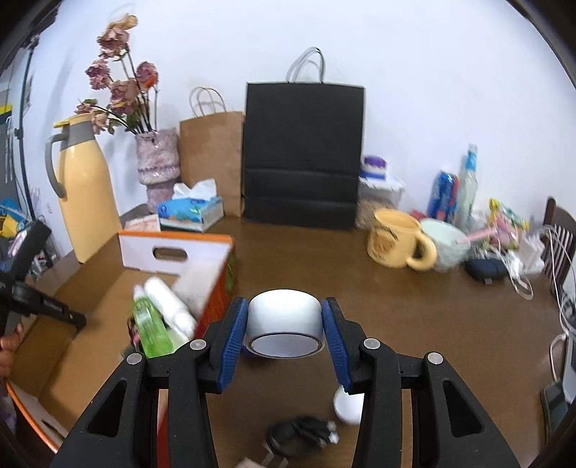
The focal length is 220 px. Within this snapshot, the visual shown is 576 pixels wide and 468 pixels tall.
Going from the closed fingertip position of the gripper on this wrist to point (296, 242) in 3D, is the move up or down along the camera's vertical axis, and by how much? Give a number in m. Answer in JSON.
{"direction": "up", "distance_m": 0.042}

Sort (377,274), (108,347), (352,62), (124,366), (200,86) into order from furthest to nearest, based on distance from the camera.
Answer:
(200,86) → (352,62) → (377,274) → (108,347) → (124,366)

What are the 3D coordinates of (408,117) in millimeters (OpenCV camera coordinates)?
(316, -325, 431)

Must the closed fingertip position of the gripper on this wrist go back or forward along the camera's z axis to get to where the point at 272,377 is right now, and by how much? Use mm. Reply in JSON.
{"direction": "forward", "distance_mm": 66}

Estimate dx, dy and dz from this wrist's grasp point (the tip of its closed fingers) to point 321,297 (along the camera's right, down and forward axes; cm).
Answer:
(5.2, 3.8, 17.5)

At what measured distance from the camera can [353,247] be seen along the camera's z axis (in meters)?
0.427

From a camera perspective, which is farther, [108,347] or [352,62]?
[352,62]

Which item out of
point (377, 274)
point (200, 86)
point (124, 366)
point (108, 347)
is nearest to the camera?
point (124, 366)

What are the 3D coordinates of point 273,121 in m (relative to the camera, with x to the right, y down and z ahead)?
(-0.024, -0.256, 0.411)

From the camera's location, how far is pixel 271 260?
383 millimetres

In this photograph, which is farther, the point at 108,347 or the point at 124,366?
the point at 108,347

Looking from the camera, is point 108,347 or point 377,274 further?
point 377,274

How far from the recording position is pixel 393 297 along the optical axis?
29.9 centimetres

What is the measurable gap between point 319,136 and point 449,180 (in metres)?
0.362

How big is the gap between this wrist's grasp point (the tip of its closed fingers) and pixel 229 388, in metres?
0.130

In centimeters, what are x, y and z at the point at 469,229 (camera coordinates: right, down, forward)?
(49.5, -4.1, 43.8)

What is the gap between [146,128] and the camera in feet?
1.469

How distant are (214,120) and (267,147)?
17.8 cm

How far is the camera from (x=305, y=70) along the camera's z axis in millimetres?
420

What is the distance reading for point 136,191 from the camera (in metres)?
0.669

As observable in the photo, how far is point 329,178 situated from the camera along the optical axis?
446mm

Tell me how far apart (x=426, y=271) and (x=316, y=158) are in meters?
0.316

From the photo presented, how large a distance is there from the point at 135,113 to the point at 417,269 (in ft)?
2.378

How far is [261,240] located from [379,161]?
30.3 cm

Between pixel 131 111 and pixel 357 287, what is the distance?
0.624m

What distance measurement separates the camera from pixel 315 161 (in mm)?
435

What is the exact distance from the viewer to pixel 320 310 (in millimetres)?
112
